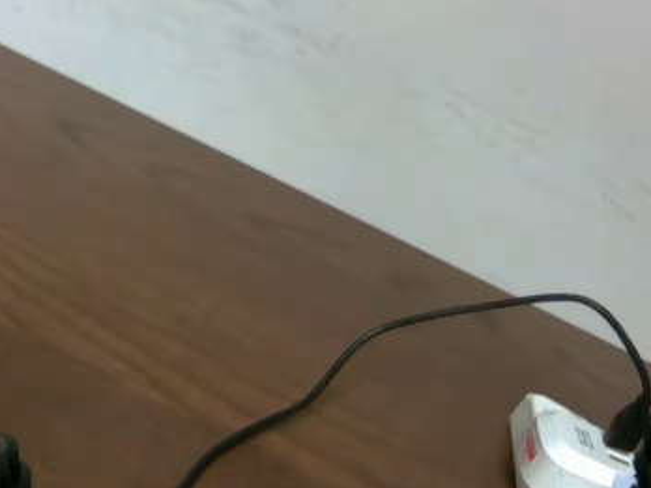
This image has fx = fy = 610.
Camera-to-pixel column 582, row 384 range? A rough figure will do.

0.52 m.

Please tell me whether pixel column 466, row 460 or pixel column 335, row 169 is farther from the camera.

Pixel column 335, row 169.

I want to know how far pixel column 335, row 169 is from pixel column 451, row 445. A rough figure will do.

0.32 m.

What depth would a depth sensor at the camera report for pixel column 401, row 25? A rough figure will do.

0.55 m.

I'm trying to tell which is farther from the camera, pixel column 451, row 445 or pixel column 593, row 397.

Pixel column 593, row 397.

So how far is pixel column 274, row 270 from pixel column 582, row 384? A rough figure will do.

0.28 m.

